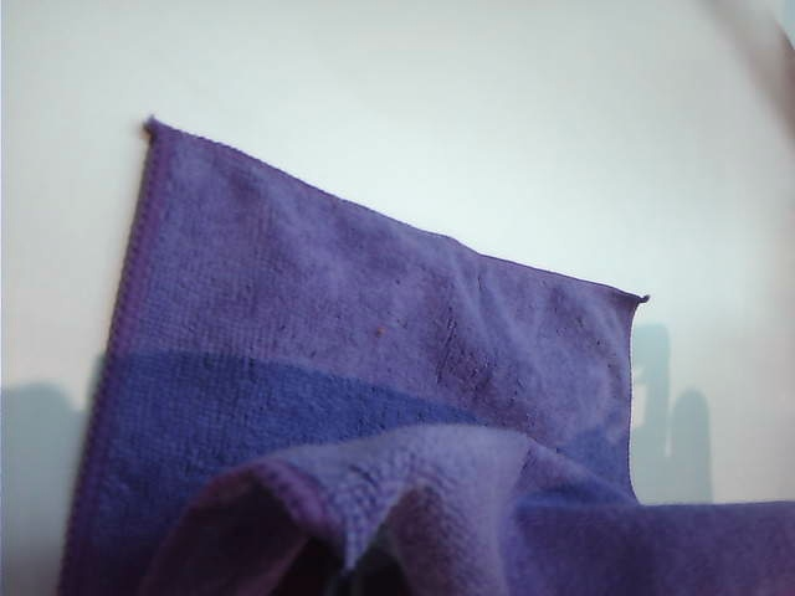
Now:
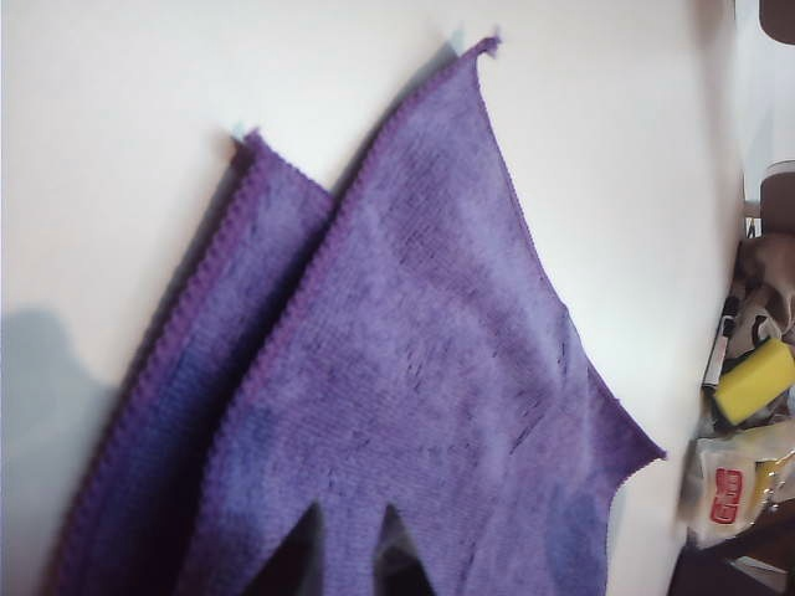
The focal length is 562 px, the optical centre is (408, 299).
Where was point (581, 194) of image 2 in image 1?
[534, 102]
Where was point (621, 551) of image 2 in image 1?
[739, 443]
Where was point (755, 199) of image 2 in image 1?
out of view
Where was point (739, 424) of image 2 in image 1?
out of view
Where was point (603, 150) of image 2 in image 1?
[547, 58]
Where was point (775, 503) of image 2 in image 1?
out of view
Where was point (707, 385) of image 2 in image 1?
out of view
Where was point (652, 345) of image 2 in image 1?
[703, 230]
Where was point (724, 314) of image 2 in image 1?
out of view
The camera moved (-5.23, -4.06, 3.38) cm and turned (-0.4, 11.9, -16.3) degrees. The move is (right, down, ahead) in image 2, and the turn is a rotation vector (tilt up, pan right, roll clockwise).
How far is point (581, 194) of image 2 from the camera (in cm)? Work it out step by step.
Same point in image 1: (534, 102)
Lens distortion: small
Corrected for the turn = (534, 102) rotated by (0.4, -11.9, 16.3) degrees = (466, 130)
Disparity in x = 466 − 581 = -115 px
Pixels from centre = 466 − 408 = 58 px
Depth = (focal length × move right − pixels from centre × move ahead) / disparity = (562 × (-5.23) − 58 × 3.38) / (-115) = (-2939.26 − 196.04) / (-115) = -3135.3 / (-115) = 27.3 cm
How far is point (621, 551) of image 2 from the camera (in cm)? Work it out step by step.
Same point in image 1: (739, 443)
Lens distortion: small
Corrected for the turn = (739, 443) rotated by (0.4, -11.9, 16.3) degrees = (551, 491)
Disparity in x = 551 − 621 = -70 px
Pixels from centre = 551 − 408 = 143 px
Depth = (focal length × move right − pixels from centre × move ahead) / disparity = (562 × (-5.23) − 143 × 3.38) / (-70) = (-2939.26 − 483.34) / (-70) = -3422.6 / (-70) = 48.9 cm
